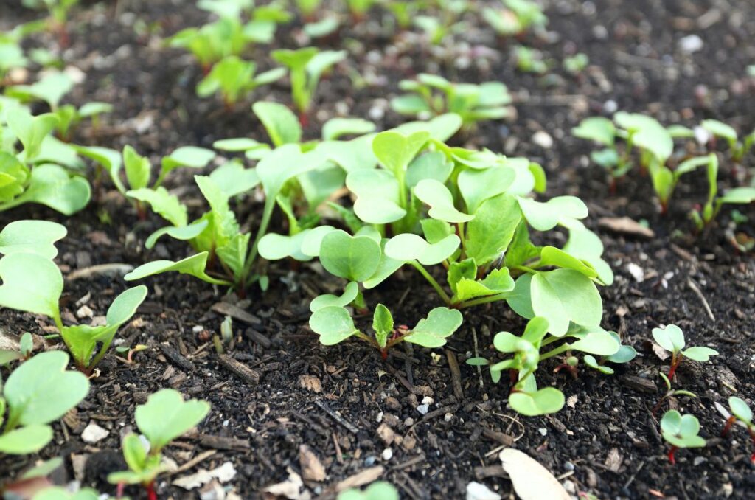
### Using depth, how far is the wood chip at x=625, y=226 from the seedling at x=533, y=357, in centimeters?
Roughly 14.2 cm.

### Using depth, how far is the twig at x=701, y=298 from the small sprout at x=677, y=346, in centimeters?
Roughly 6.2 cm.

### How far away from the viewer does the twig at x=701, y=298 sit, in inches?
17.8 in from the camera.

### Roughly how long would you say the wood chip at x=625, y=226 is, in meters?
Approximately 0.029 m.

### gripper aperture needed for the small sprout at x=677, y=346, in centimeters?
Somewhere near 2.4 cm.

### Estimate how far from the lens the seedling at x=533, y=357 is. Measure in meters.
The seedling at x=533, y=357 sits about 0.375 m away.

